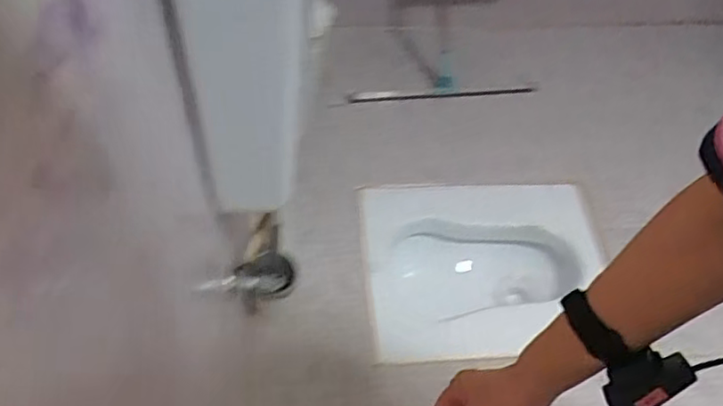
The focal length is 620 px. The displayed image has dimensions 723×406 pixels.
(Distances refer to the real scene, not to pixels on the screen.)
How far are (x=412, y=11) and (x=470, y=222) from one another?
2.961 feet

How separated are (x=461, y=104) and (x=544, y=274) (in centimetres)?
58.8

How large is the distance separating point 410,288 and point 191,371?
56.4cm

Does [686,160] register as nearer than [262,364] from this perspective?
No

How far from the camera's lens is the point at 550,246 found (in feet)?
4.990

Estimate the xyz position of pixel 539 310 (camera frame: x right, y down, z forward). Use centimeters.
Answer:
(37.4, 22.6, 130.5)

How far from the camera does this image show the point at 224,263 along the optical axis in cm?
99.2

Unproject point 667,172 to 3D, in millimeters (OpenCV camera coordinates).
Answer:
(742, -75, 1504)

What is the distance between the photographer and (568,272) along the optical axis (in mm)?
1520

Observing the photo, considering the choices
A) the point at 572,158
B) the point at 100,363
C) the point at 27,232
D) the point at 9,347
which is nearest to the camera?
the point at 27,232

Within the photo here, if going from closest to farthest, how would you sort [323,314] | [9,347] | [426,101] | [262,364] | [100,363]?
[9,347], [100,363], [262,364], [323,314], [426,101]

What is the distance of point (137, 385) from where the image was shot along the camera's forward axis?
102.3 cm

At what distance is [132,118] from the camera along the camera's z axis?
2.404 ft

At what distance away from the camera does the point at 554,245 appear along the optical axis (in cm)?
152.3

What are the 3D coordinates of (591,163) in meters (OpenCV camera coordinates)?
(0.598, -0.103, 1.612)

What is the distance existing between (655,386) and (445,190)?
1031 millimetres

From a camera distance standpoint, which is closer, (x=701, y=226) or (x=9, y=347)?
(x=701, y=226)

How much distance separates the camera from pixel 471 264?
4.894ft

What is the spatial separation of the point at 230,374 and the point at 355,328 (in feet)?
1.047

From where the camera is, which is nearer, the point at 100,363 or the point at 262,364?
the point at 100,363

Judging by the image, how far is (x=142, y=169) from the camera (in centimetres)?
82.1

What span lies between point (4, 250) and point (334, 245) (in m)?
0.696

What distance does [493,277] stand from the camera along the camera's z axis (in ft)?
4.913
